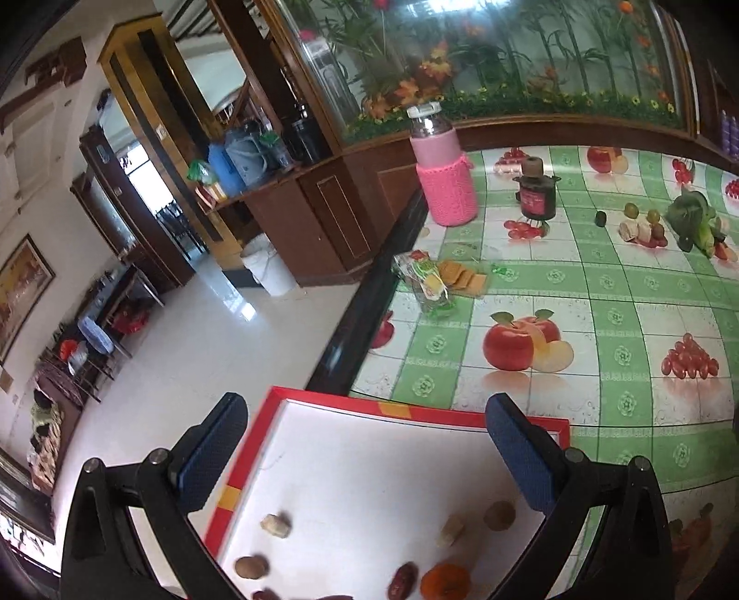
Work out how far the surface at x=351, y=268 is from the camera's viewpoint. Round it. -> 163 centimetres
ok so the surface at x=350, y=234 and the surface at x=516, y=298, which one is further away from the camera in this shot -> the surface at x=350, y=234
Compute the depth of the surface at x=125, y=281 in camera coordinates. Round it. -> 242 centimetres
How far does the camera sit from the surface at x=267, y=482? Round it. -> 22 centimetres
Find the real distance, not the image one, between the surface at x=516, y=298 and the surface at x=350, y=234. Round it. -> 131 centimetres
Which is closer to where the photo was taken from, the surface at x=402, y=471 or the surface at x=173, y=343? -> the surface at x=402, y=471
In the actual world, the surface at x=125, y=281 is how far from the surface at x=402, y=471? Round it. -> 364 centimetres
